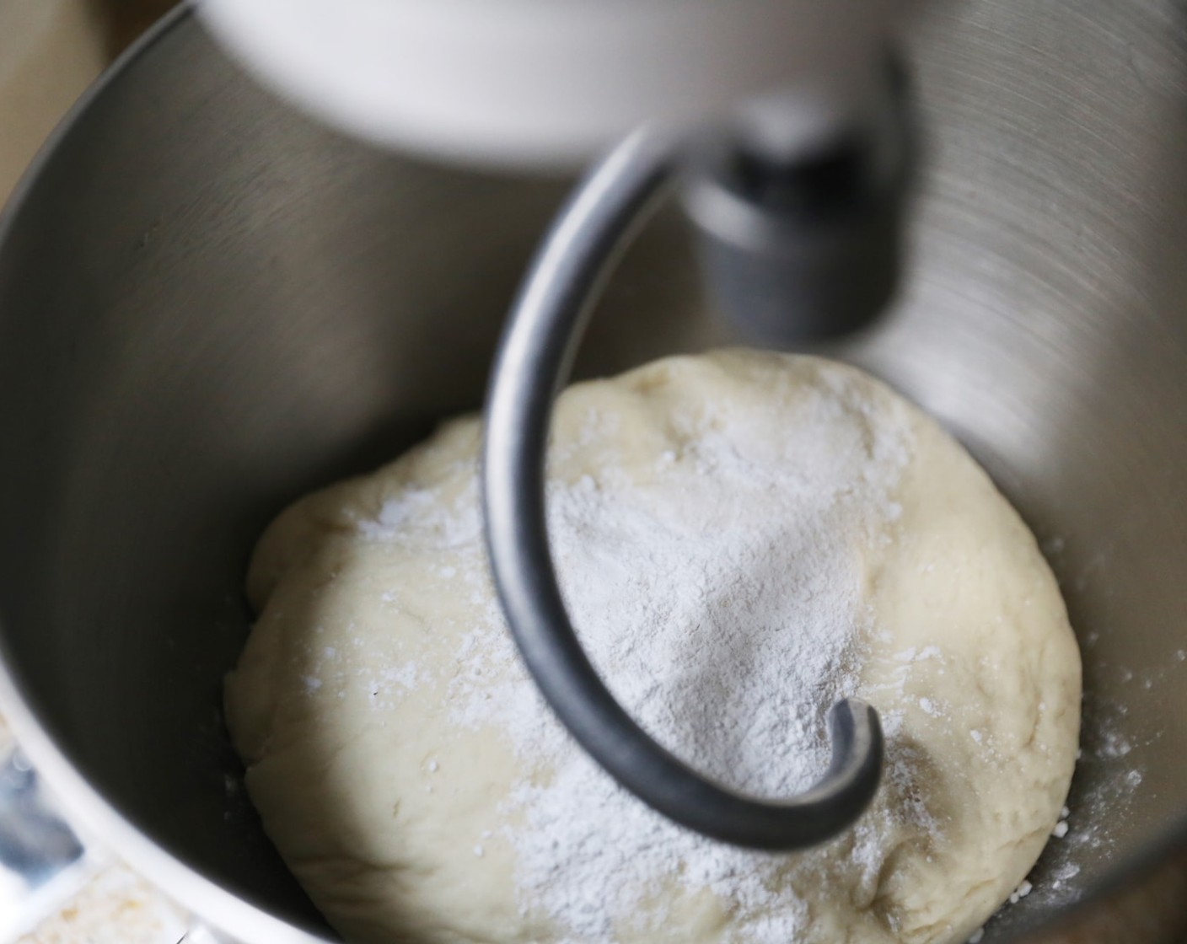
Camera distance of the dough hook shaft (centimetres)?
28.4
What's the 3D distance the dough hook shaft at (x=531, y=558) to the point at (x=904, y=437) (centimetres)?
14.4
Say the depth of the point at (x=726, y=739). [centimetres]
34.3
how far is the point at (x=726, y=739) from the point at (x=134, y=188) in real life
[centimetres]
16.2
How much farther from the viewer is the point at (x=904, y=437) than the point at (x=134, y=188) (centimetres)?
5.7
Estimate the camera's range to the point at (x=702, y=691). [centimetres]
34.7
